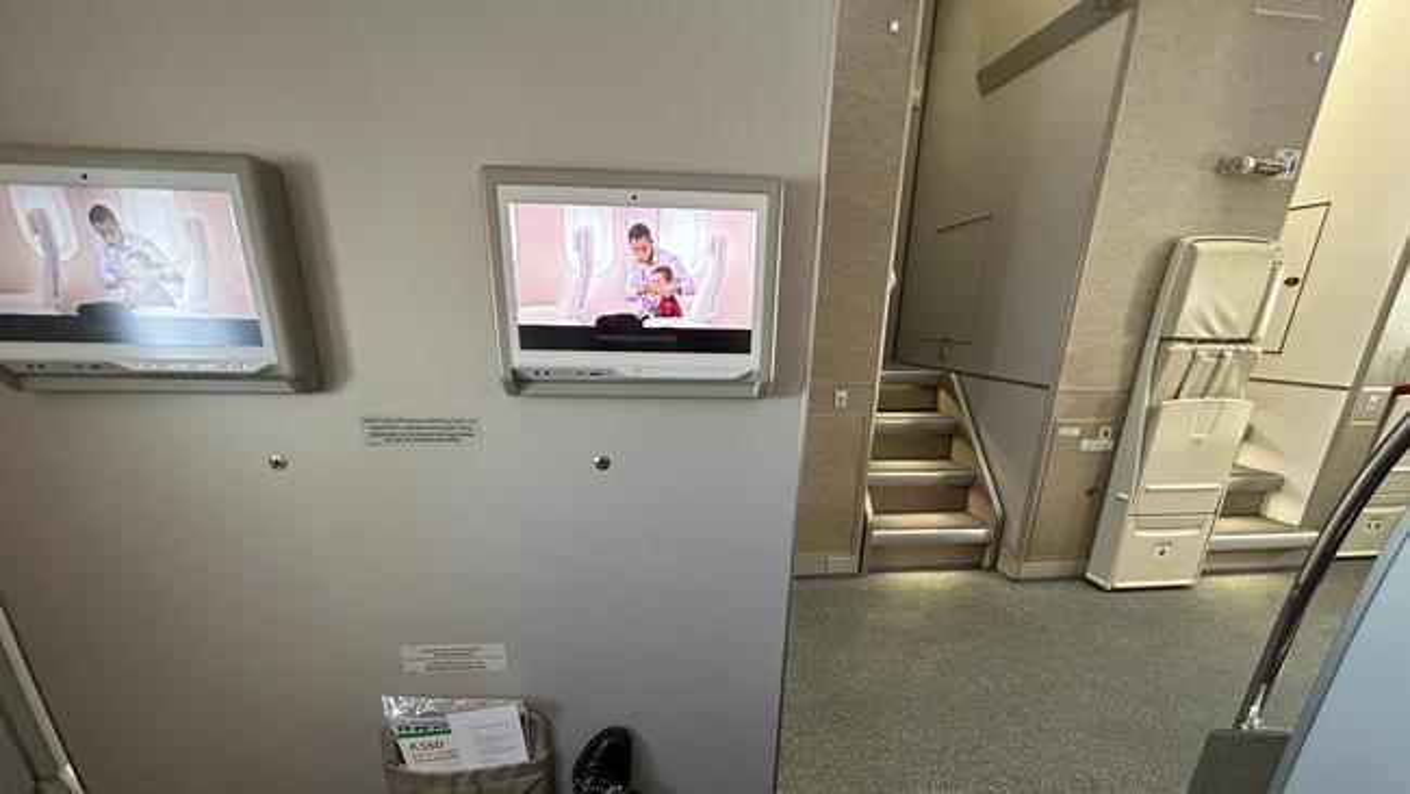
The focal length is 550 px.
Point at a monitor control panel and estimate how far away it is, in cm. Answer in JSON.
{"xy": [632, 374], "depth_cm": 64.1}
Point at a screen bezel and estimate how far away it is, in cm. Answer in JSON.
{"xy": [632, 196], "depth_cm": 60.1}
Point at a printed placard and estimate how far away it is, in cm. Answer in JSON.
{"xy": [419, 430], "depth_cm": 67.6}
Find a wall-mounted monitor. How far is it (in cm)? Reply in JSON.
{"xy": [634, 280], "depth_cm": 61.8}
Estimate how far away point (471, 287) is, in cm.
63.9
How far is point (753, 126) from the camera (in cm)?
61.5
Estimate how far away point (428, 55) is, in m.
0.580
